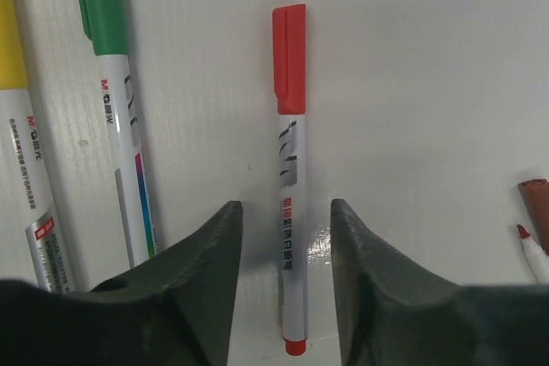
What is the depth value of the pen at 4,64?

About 12.3 cm.

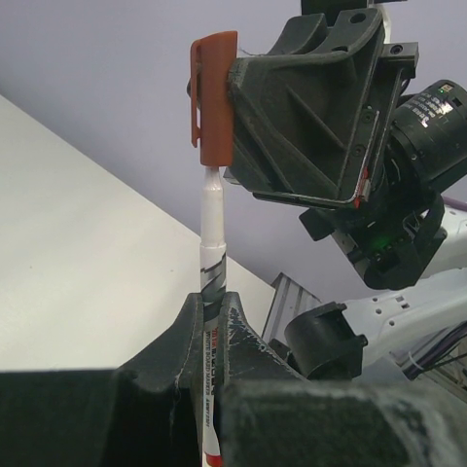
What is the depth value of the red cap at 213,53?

About 11.6 cm.

